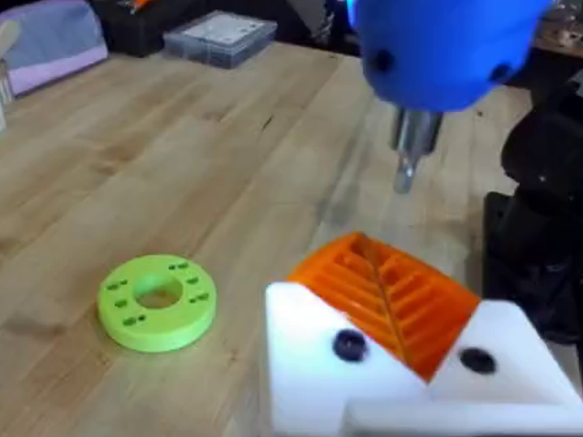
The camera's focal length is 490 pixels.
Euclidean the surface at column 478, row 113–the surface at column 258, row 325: 0.55 meters
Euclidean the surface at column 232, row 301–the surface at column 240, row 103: 0.39 meters
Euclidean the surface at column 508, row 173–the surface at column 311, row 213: 0.18 meters
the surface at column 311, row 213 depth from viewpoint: 0.50 meters
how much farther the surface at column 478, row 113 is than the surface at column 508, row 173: 0.34 meters
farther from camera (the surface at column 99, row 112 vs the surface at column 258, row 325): The surface at column 99, row 112
